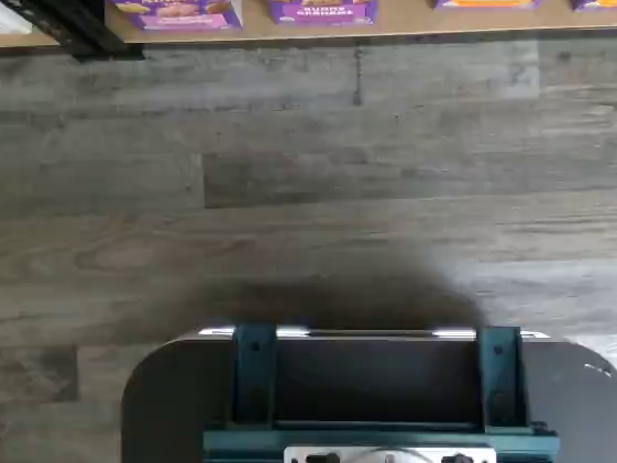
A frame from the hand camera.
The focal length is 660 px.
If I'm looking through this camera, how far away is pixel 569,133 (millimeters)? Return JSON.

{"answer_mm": 973}

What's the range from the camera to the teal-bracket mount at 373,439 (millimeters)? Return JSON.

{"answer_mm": 568}

